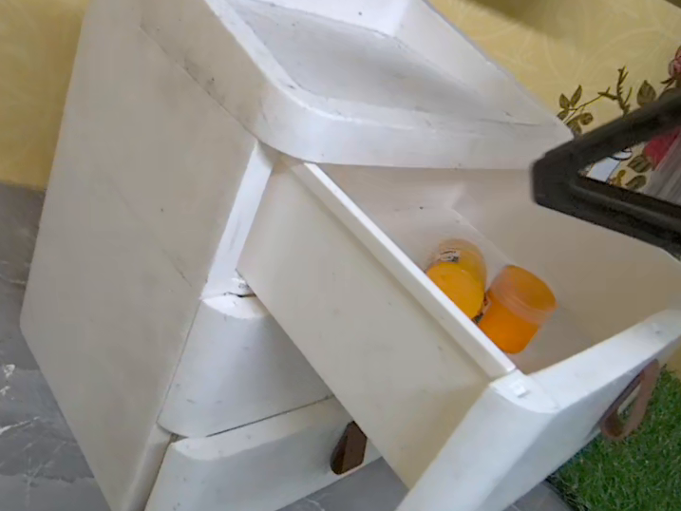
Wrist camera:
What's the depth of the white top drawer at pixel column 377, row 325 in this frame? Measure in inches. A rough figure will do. 10 in
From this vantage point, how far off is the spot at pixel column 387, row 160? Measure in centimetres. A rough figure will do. 30 cm
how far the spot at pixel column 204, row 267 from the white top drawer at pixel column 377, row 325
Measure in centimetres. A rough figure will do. 9 cm
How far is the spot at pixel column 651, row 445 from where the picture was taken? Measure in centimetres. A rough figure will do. 65 cm
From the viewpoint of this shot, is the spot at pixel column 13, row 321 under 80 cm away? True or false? True
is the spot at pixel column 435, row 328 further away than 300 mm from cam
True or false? False
